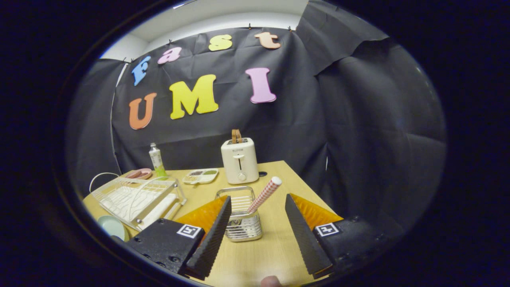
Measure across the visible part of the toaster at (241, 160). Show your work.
Physical size ≈ 11.8 cm
Opposite edges: (223, 163), (255, 158)
Size in pixels = sqrt((255 - 223)^2 + (163 - 158)^2) = 32 px
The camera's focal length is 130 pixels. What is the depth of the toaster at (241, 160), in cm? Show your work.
Depth = focal length * physical size / size in pixels = 130 * 11.8 / 32 = 47.9 cm
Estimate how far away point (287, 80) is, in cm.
75.7
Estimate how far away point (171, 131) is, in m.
0.703
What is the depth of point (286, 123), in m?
0.798
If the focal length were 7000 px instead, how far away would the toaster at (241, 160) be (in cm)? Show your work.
Depth = focal length * physical size / size in pixels = 7000 * 11.8 / 32 = 2581.2 cm
